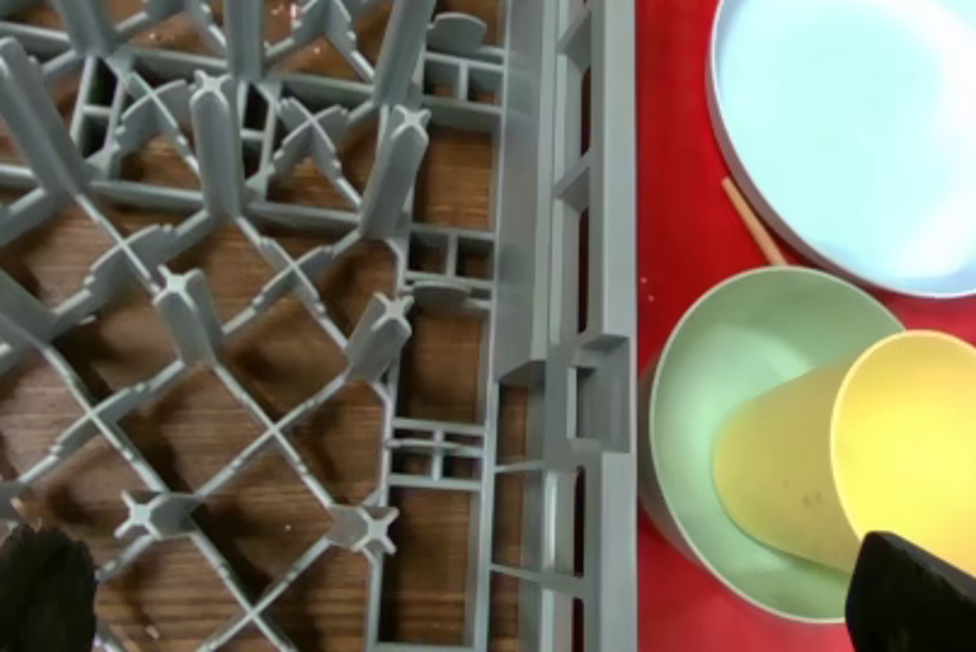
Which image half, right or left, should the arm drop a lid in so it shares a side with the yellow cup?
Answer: right
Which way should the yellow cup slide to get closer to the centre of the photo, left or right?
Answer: left
